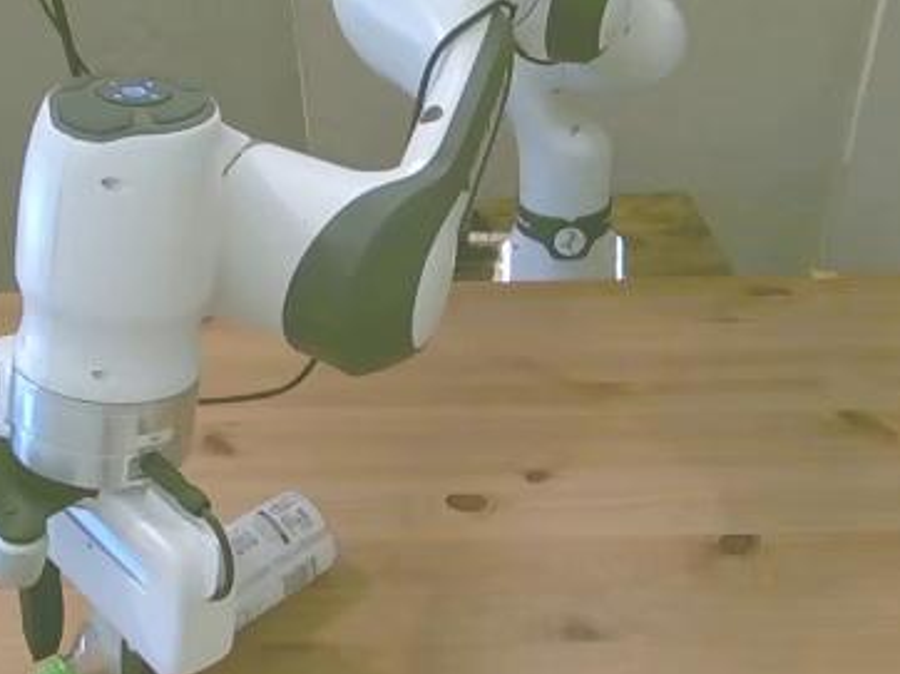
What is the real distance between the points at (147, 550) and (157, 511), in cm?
2.0
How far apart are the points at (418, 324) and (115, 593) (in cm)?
19.5
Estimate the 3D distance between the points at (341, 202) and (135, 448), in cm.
15.1
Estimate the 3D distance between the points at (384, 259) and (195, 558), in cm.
16.1
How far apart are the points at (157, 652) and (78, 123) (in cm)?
23.8
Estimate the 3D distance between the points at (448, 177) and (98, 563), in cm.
26.0
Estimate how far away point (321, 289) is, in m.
0.457
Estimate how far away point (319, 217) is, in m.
0.462
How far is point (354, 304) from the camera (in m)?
0.454
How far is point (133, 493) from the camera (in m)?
0.458
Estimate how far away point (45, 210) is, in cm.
40.0
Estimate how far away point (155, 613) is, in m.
0.444
